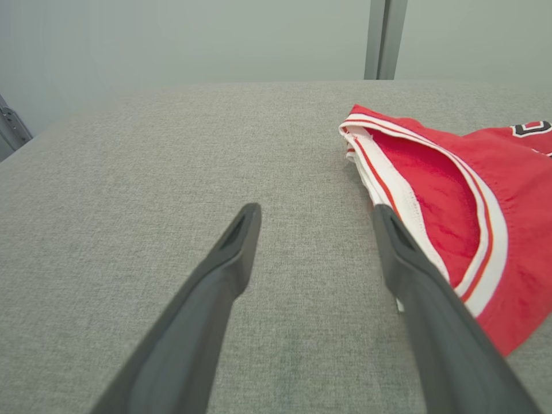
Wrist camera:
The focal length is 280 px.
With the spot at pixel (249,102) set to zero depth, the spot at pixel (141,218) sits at -131 millimeters.
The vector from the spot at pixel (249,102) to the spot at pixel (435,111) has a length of 222 millimeters.
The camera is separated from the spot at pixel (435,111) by 293 millimeters.
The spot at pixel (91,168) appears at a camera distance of 282 millimeters.
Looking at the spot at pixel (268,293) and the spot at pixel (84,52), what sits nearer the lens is the spot at pixel (268,293).
